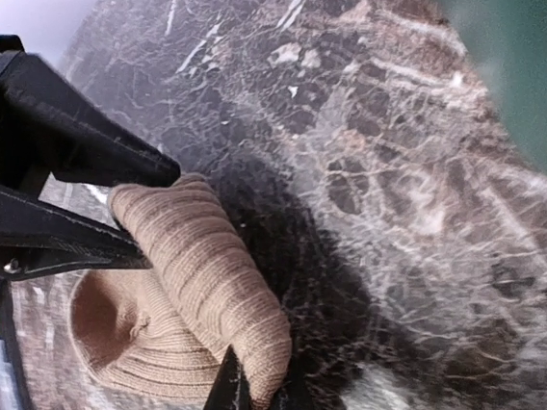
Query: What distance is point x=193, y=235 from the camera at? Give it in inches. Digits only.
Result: 3.7
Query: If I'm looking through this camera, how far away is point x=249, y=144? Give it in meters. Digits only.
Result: 0.132
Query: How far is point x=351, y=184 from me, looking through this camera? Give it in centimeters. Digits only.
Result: 10.3
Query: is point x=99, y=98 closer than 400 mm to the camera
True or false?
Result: True
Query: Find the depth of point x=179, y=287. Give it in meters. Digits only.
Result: 0.088
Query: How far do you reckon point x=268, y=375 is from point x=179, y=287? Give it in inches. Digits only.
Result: 1.4
